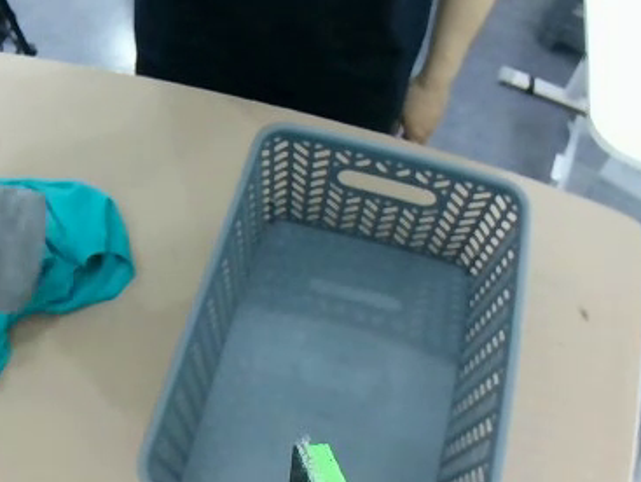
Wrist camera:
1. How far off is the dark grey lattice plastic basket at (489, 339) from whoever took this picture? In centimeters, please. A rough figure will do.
Looks like 46 centimeters.
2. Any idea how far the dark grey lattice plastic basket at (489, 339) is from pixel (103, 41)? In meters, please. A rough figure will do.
It's about 1.82 meters.
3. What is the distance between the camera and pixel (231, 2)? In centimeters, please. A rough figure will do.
Its depth is about 65 centimeters.
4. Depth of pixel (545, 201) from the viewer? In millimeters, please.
About 634 millimeters from the camera.
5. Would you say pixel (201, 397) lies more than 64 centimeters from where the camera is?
no
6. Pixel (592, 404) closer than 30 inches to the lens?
yes
